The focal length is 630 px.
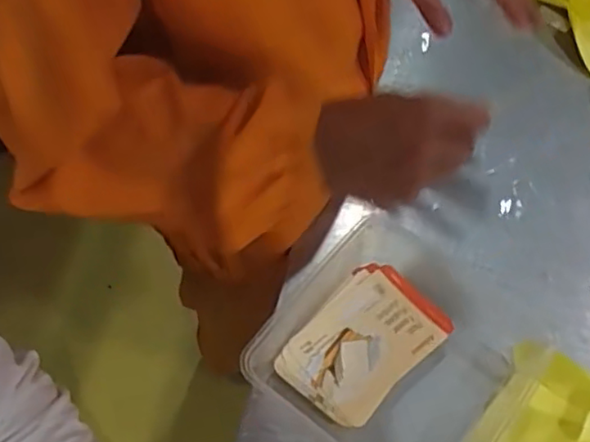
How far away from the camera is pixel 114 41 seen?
0.41 meters

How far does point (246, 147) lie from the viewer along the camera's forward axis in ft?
1.24

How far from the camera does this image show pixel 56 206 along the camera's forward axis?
0.45m

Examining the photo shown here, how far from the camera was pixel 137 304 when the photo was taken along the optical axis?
1.38 metres

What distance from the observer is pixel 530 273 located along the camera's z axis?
641mm

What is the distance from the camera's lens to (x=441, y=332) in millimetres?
560

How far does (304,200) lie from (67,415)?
205 millimetres

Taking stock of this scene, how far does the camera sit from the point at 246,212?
0.40 metres

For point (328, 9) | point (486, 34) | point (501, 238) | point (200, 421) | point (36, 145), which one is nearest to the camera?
point (36, 145)

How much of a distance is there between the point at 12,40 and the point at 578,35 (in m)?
0.65

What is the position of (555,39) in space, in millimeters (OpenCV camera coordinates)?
(307, -214, 777)

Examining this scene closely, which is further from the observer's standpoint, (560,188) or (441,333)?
(560,188)

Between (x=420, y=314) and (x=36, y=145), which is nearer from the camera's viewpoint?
(x=36, y=145)

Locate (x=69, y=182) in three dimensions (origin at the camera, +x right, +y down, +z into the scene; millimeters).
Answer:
(-155, -26, 429)

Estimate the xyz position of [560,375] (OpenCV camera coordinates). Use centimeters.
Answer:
(22.2, 13.1, 53.9)

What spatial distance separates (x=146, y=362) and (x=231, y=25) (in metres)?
0.98

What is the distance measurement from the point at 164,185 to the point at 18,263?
1064 millimetres

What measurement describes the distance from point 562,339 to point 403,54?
0.39 meters

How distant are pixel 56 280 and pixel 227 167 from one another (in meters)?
1.12

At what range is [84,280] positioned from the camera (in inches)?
54.21

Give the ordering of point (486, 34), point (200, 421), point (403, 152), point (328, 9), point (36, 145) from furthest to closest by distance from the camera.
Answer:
point (200, 421)
point (486, 34)
point (328, 9)
point (36, 145)
point (403, 152)

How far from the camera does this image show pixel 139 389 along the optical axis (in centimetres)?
137.0

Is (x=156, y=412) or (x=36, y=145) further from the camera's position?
(x=156, y=412)
